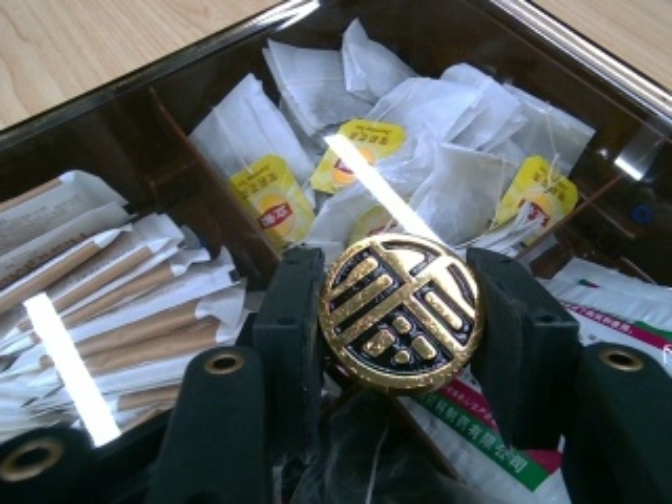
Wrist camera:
Estimate depth: the spot at (x=292, y=412). Measure in cm. Return JSON.

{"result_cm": 7.3}

Using depth, how far is the spot at (x=498, y=221) from the spot at (x=494, y=351), in cm? Return JSON.

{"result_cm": 9.2}

Which one is closer to the lens, the spot at (x=387, y=458) or the spot at (x=106, y=244), in this image? Return JSON.

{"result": "spot at (x=387, y=458)"}

